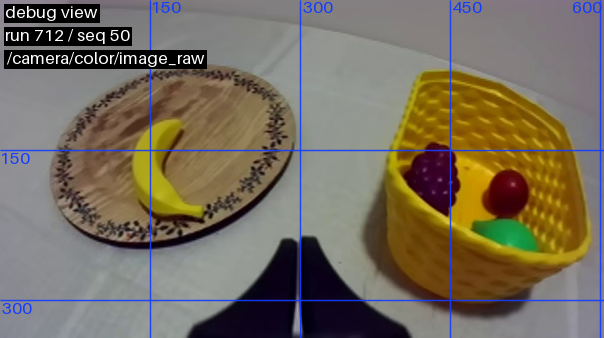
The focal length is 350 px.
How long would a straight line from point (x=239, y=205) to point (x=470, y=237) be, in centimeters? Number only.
19.9
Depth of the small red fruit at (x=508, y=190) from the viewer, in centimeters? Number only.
31.7
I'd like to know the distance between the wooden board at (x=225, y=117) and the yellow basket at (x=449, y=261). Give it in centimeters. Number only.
30.4
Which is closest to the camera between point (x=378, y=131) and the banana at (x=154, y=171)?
banana at (x=154, y=171)
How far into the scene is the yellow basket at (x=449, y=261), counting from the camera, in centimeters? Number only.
22.3
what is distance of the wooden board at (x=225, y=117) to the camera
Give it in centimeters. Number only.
41.4
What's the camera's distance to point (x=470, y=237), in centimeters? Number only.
19.6
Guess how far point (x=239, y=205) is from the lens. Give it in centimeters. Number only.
31.0
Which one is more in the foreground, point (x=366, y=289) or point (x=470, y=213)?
point (x=366, y=289)
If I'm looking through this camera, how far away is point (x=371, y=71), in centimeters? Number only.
51.7
